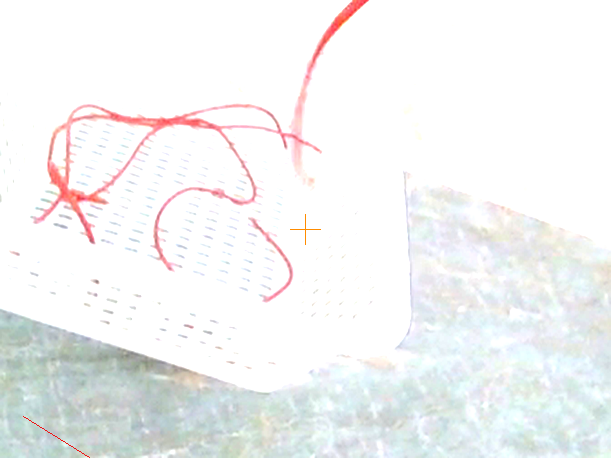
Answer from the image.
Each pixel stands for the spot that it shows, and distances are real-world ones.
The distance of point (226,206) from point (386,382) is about 0.175 m.
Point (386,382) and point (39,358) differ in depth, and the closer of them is point (39,358).
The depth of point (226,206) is 0.538 m.
